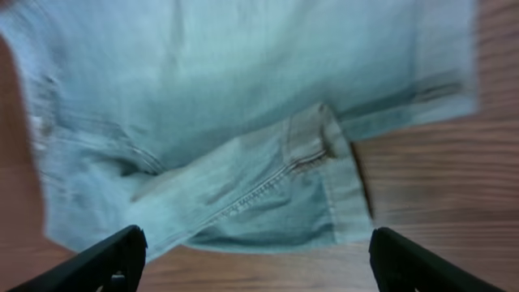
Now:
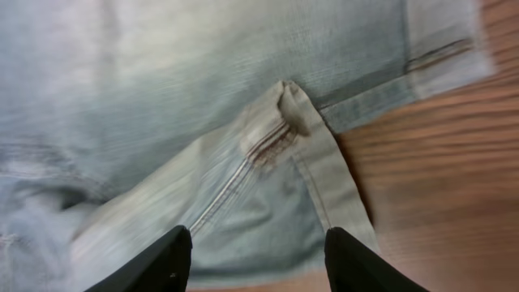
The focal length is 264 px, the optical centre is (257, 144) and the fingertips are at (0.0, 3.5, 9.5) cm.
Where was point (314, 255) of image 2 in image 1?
[321, 235]
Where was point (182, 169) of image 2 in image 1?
[224, 159]
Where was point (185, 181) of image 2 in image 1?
[225, 169]
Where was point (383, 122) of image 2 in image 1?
[389, 137]
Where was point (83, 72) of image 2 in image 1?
[150, 69]
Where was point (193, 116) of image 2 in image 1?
[235, 114]
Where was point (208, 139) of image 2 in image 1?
[248, 139]
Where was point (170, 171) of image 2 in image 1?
[214, 160]
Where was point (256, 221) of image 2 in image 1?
[276, 204]
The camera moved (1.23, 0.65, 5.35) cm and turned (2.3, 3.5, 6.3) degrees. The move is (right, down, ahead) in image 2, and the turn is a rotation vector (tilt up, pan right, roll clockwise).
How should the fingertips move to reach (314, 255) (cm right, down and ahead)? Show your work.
Match in image 1: (321, 235)
Lens distortion: small
Corrected for the turn = (321, 235) rotated by (-2.3, -3.5, -6.3) degrees = (315, 239)
Shift in y = 239 - 255 = -16 px
Pixels from centre = 239 - 144 = 95 px
Depth = (focal length × move down - pixels from centre × move ahead) / shift = (264 × 0.65 - 95 × 5.35) / (-16) = (171.6 - 508.25) / (-16) = -336.65 / (-16) = 21.0 cm
Right of the camera = (x - centre x) × depth / focal length = (314 - 257) × 21.0 / 264 = 4.5 cm
Down from the camera = (y - centre y) × depth / focal length = (255 - 144) × 21.0 / 264 = 8.8 cm
From the fingertips = (right, down, depth) - fingertips = (4.5, 8.8, 21.0) - (0.0, 3.5, 9.5) = (4.5, 5.3, 11.5) cm
Would closing now pinch that exact spot? no
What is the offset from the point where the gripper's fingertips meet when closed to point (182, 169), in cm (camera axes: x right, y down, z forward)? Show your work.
Match in image 1: (224, 159)
Lens distortion: small
Corrected for the turn = (224, 159) rotated by (-2.3, -3.5, -6.3) degrees = (210, 174)
Shift in x = 210 - 182 = 28 px
Pixels from centre = 210 - 257 = -47 px
Depth = (focal length × move right - pixels from centre × move ahead) / shift = (264 × 1.23 - (-47) × 5.35) / 28 = (324.72 - (-251.45)) / 28 = 576.17 / 28 = 20.6 cm
Right of the camera = (x - centre x) × depth / focal length = (182 - 257) × 20.6 / 264 = -5.9 cm
Down from the camera = (y - centre y) × depth / focal length = (169 - 144) × 20.6 / 264 = 2.0 cm
From the fingertips = (right, down, depth) - fingertips = (-5.9, 2.0, 20.6) - (0.0, 3.5, 9.5) = (-5.9, -1.5, 11.1) cm
Would closing now pinch that exact spot? no
